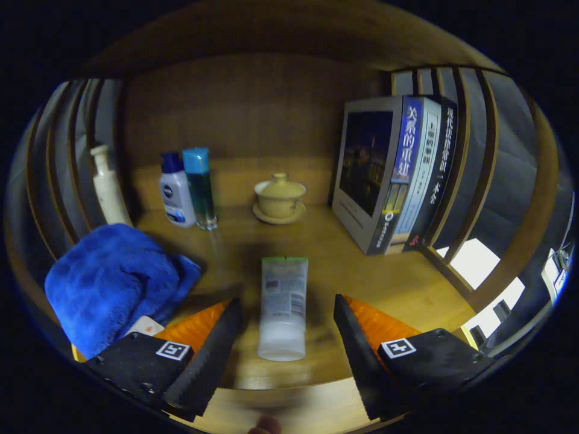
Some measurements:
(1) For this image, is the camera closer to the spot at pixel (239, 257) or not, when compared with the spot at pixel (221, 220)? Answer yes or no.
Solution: yes
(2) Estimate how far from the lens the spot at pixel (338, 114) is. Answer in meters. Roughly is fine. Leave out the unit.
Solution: 0.34
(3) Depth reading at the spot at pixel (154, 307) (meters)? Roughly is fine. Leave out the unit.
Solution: 0.13
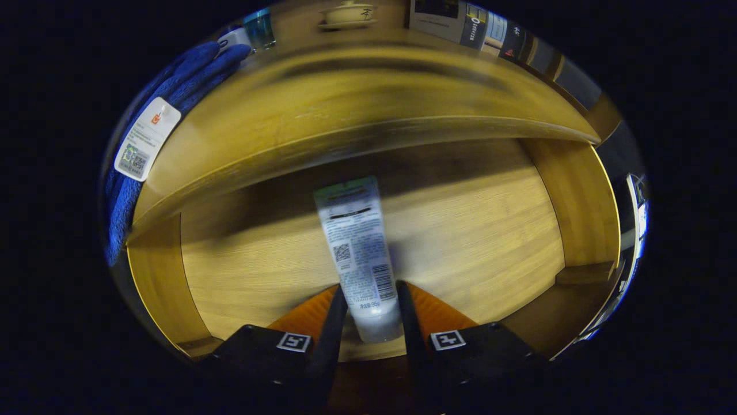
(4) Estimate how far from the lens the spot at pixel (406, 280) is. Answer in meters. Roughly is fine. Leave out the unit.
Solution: 0.14
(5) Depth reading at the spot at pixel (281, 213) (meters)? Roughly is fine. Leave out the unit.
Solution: 0.14
